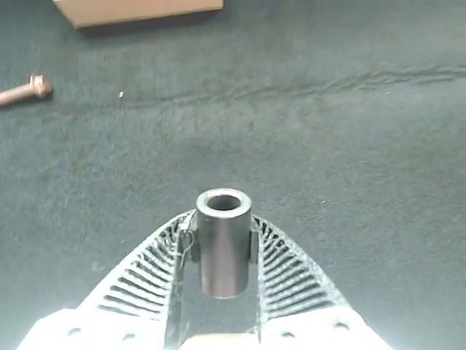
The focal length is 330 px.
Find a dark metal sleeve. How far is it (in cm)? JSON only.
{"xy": [222, 240], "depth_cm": 11.8}
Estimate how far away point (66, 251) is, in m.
0.290
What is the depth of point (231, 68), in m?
0.327
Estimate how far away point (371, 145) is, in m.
0.303
